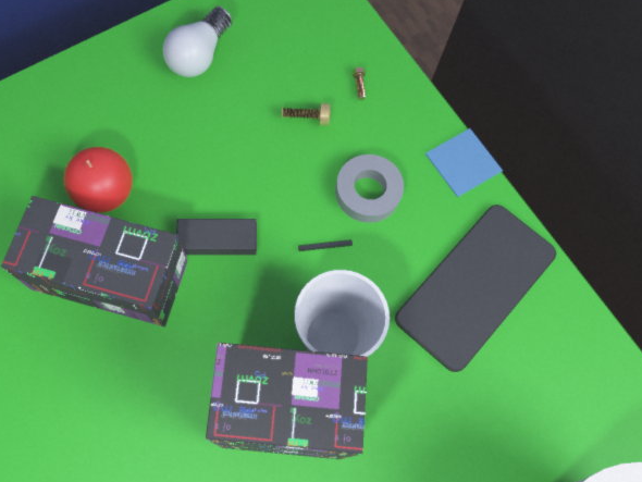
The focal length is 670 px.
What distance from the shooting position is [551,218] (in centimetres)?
128.7

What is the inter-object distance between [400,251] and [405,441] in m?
0.175

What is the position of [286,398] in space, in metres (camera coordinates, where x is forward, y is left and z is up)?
(0.444, 0.023, -0.105)

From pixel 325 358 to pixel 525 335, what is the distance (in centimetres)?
25.7

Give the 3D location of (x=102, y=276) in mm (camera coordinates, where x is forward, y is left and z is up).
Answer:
(546, 181, -30)

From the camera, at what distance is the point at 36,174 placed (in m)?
0.652

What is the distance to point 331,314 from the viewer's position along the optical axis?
622mm

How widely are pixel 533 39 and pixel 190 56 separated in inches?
25.01

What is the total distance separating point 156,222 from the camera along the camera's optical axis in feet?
2.112

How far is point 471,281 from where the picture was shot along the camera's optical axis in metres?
0.638

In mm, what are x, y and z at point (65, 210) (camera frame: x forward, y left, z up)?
(563, 219, 26)

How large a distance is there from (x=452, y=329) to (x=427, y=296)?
0.037 m

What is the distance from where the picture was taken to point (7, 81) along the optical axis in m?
0.684

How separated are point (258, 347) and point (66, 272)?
0.197m

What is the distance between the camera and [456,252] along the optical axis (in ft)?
2.120

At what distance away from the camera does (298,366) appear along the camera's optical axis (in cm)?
45.2

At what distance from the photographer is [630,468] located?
471mm
